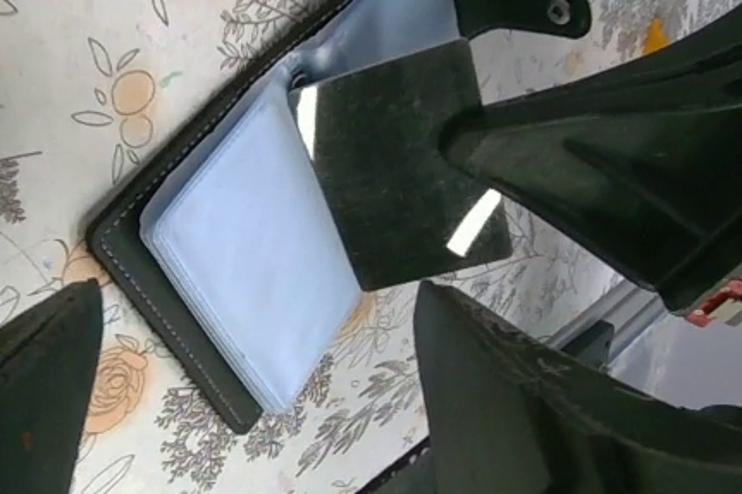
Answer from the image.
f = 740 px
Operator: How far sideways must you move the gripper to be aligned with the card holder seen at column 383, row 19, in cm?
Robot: 3.7 cm right
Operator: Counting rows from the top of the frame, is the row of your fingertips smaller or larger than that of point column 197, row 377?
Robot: smaller
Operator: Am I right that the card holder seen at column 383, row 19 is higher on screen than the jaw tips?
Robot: yes
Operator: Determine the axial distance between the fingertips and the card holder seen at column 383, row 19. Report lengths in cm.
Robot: approximately 11.2 cm
